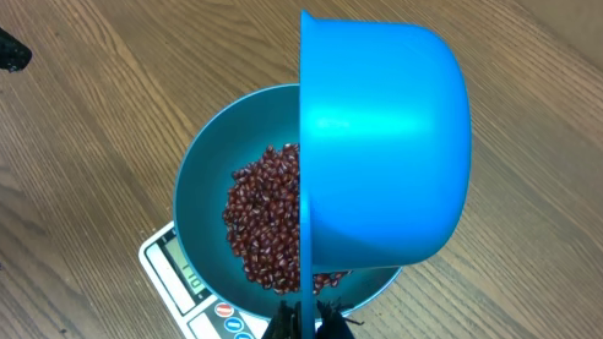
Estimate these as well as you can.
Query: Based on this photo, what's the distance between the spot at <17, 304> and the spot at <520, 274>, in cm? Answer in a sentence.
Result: Taking depth into account, the spot at <17, 304> and the spot at <520, 274> are 44.1 cm apart.
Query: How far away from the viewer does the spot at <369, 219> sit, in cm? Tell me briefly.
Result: The spot at <369, 219> is at a depth of 9.1 cm.
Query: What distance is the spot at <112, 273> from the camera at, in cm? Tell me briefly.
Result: The camera depth at the spot at <112, 273> is 35.5 cm.
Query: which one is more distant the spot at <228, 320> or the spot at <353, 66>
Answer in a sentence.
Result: In this photo, of the spot at <228, 320> and the spot at <353, 66>, the more distant one is the spot at <228, 320>.
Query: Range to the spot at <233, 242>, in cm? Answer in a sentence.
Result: The range from the camera to the spot at <233, 242> is 31.4 cm.
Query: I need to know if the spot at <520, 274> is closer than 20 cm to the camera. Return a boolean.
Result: False
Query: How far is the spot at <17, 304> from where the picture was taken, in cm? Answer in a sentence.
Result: From where the picture was taken, the spot at <17, 304> is about 34.9 cm away.
